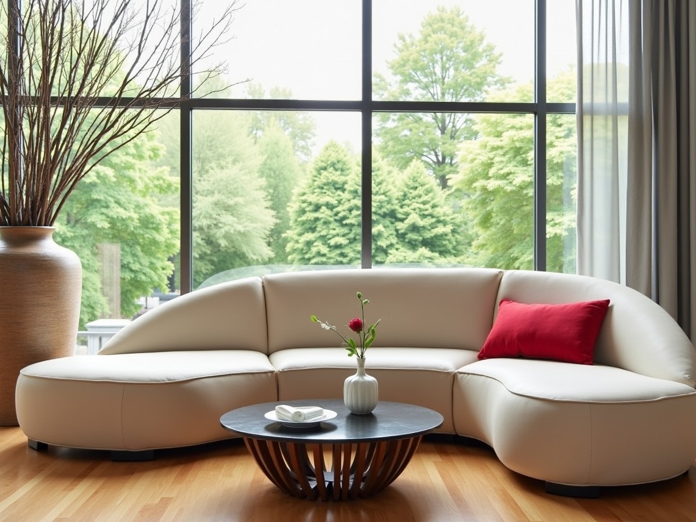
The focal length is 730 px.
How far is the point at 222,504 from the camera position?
2662mm

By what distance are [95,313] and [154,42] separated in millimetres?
1745

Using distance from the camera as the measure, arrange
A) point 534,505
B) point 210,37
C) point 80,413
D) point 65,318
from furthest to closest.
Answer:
point 210,37, point 65,318, point 80,413, point 534,505

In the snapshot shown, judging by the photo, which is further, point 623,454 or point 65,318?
point 65,318

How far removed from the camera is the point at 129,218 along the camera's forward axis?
472cm

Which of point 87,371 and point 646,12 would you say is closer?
point 87,371

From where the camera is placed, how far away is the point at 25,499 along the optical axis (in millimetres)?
2692

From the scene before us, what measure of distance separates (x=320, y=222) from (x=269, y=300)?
0.80m

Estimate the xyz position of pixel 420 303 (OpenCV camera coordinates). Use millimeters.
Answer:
(412, 244, 4165)

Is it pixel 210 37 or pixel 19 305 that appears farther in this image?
pixel 210 37

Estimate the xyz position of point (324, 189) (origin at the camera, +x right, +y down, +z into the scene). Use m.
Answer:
(-0.15, -0.47, 4.79)

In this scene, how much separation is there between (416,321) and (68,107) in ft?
7.21

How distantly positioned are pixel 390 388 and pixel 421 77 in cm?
221

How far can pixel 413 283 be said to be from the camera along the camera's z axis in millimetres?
4225

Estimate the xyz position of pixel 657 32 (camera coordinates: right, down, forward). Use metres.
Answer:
(1.93, -1.43, 4.60)

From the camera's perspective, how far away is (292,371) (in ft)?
11.7

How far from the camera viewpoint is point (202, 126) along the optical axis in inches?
187

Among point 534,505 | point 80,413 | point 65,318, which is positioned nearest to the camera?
point 534,505

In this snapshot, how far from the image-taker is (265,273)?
4.69 metres

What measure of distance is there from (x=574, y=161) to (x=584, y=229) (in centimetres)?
49

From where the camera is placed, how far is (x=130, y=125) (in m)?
4.66

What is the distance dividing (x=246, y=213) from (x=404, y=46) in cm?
150

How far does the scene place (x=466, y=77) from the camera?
15.7ft
